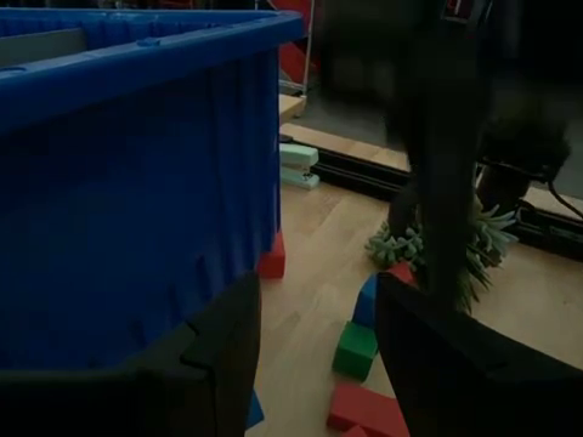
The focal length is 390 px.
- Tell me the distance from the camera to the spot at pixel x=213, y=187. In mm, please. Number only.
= 251
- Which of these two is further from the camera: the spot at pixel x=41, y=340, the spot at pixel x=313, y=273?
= spot at pixel x=313, y=273
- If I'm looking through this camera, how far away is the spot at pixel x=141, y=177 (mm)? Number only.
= 189
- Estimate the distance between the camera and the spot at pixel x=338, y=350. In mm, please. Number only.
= 314
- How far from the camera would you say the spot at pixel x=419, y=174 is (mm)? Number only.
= 140
